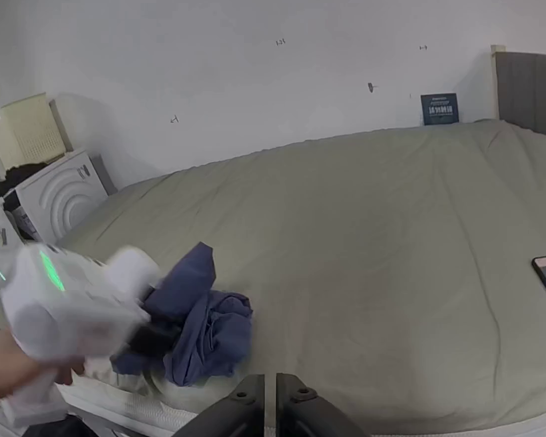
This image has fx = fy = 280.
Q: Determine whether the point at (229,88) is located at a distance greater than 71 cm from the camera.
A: Yep.
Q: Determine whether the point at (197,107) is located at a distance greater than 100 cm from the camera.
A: Yep.
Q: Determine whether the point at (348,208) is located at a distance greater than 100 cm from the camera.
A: Nope.
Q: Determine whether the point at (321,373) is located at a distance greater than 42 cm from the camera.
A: Nope.
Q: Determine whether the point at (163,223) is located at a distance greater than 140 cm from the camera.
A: Nope.
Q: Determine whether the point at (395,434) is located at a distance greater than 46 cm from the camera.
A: Nope.
